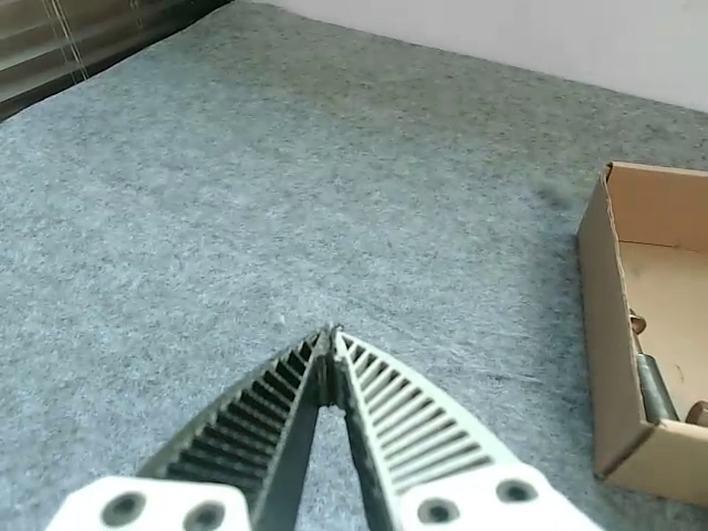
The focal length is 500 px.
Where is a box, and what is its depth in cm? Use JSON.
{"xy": [643, 235], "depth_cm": 28.4}
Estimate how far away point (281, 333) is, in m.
0.257
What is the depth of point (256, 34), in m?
0.500
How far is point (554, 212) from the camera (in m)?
0.318
